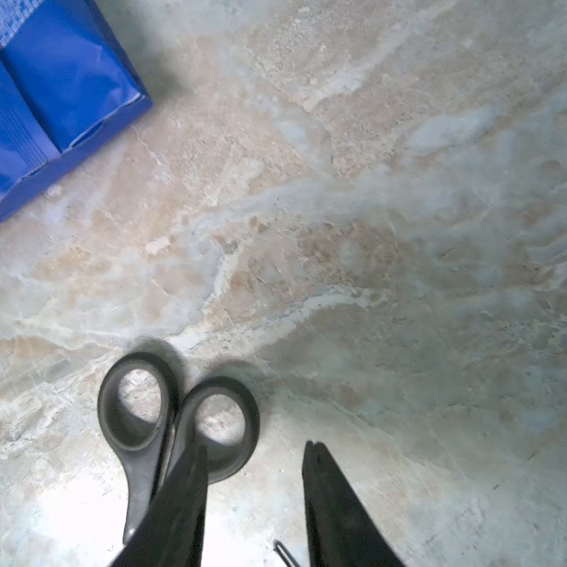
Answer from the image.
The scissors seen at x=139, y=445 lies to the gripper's left.
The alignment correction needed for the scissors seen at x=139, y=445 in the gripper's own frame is 44mm to the left and 22mm down.
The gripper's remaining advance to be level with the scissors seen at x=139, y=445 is 22mm.
